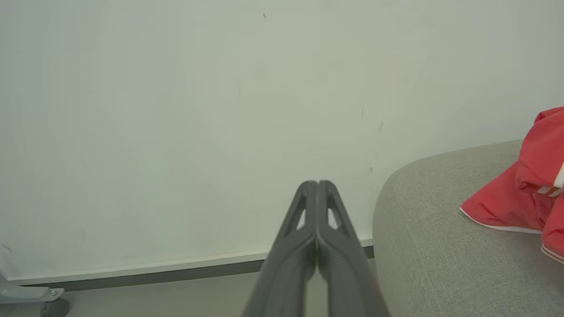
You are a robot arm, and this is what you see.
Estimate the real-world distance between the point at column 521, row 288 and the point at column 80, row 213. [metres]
That's roughly 0.936 metres.
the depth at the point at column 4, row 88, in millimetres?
I'd say 719 millimetres.
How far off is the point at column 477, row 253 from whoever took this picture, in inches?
Roughly 10.4 inches from the viewpoint.
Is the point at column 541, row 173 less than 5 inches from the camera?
no
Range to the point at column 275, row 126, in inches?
Estimated at 25.4 inches.
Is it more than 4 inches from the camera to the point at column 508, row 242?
yes
